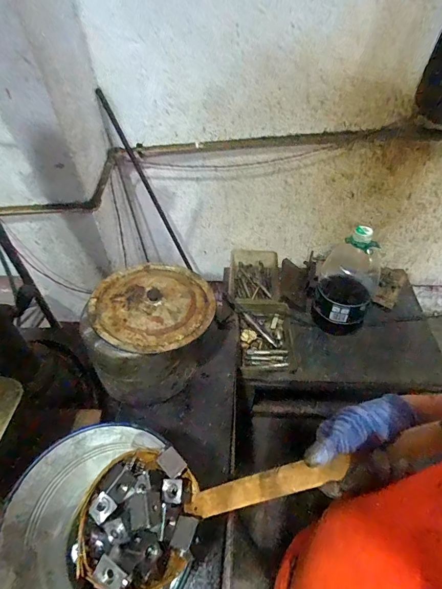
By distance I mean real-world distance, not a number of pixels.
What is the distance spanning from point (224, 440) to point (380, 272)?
889 mm

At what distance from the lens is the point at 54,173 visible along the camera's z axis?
93.2cm

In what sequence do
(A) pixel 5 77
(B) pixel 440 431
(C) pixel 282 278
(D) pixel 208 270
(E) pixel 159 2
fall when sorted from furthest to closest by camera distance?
(D) pixel 208 270 → (C) pixel 282 278 → (E) pixel 159 2 → (A) pixel 5 77 → (B) pixel 440 431

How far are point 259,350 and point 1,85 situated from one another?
94.1 centimetres

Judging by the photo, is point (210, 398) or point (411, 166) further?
point (411, 166)

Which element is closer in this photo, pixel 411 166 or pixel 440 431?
pixel 440 431

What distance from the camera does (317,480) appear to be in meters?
0.362

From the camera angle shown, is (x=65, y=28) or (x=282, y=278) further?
(x=282, y=278)

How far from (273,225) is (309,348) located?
0.530m

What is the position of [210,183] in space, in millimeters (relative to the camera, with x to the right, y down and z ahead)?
(-38, -404, 1237)

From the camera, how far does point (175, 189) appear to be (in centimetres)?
125.9

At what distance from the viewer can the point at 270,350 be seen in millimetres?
1064

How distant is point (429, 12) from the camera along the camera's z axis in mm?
687

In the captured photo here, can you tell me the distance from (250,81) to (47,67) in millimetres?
527

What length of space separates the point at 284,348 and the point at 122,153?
0.816m

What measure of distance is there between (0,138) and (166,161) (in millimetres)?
485

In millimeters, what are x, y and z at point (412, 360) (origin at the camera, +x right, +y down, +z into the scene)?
(635, 219, 1129)

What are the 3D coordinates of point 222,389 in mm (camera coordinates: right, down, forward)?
(4, 220, 792)

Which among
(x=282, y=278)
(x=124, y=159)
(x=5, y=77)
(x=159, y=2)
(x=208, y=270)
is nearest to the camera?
(x=5, y=77)

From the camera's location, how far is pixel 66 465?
1.670 ft

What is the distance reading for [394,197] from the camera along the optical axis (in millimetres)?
1255

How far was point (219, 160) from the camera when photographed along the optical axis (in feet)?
3.811

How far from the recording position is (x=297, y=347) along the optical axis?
1082 mm
